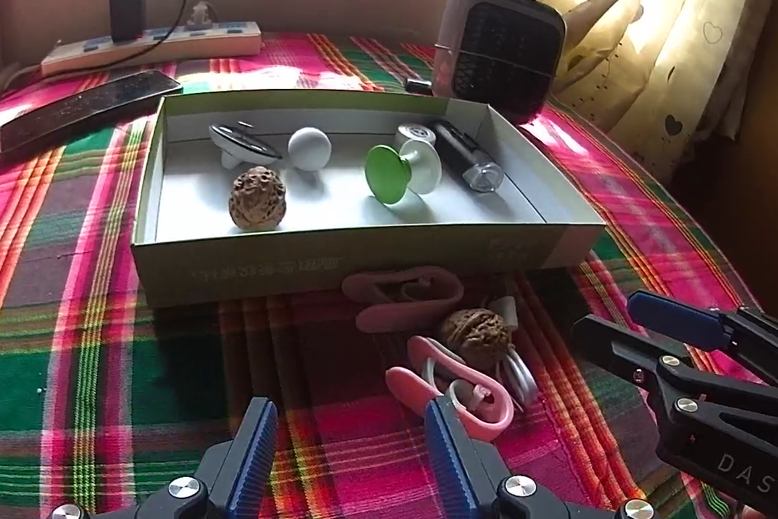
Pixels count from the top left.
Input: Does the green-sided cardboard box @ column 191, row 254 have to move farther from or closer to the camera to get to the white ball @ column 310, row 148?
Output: farther
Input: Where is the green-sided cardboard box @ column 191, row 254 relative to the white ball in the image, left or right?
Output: left
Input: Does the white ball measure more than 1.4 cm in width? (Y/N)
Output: Y
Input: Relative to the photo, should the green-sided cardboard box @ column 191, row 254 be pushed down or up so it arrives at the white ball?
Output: up
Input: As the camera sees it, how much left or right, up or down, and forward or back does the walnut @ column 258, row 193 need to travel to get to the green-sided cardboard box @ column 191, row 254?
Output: 1.6 cm left, 3.1 cm down and 3.6 cm back
